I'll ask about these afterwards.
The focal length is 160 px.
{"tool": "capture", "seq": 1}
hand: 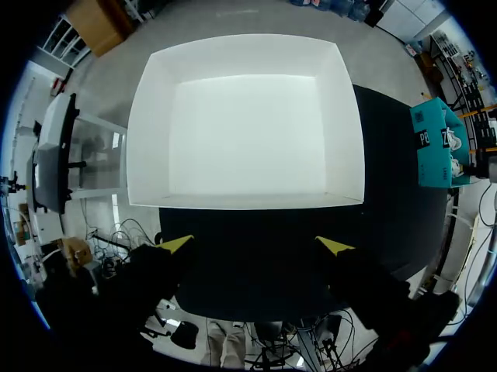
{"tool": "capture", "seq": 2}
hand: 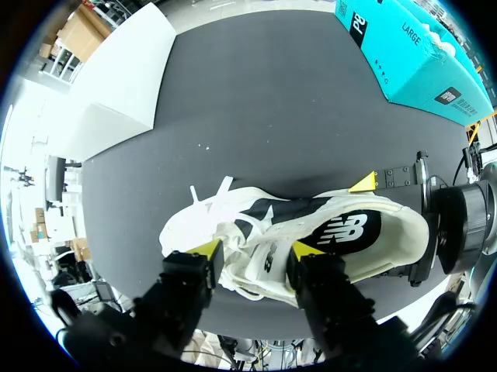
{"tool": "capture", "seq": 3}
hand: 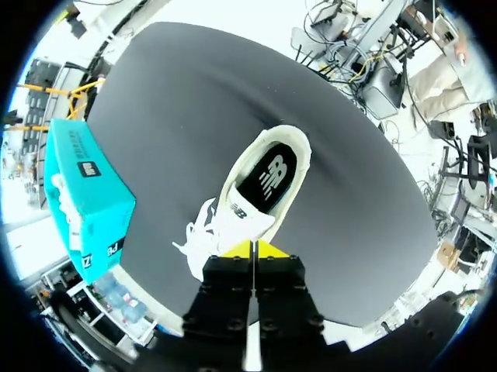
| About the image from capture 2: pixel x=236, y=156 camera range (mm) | 213 |
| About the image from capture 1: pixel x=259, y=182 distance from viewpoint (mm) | 350 |
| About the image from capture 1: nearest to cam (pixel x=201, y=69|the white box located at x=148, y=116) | white box located at x=148, y=116 |
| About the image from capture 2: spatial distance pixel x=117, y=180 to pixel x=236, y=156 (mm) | 269 |
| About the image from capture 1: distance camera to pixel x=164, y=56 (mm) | 236 |
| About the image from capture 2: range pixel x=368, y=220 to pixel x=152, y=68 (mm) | 422 |
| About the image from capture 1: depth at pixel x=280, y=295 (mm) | 358 |
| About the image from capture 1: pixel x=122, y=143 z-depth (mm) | 1107 |
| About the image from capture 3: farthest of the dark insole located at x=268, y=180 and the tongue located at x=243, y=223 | dark insole |
